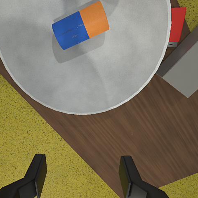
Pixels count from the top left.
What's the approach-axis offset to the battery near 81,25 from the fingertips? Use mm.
81 millimetres or so.
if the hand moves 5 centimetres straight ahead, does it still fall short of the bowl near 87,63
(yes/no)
yes
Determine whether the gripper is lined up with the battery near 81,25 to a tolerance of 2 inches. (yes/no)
no
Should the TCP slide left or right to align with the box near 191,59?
I'm going with right.
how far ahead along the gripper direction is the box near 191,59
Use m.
0.089 metres more.
